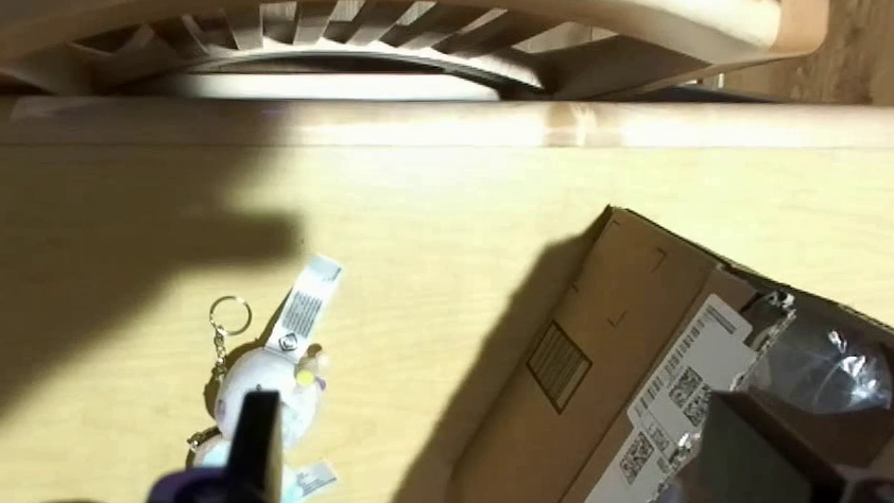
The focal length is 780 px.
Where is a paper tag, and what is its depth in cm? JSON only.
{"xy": [316, 283], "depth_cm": 52.7}
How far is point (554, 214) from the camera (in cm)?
52.7
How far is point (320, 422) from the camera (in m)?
0.569
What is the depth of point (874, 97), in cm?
136.6
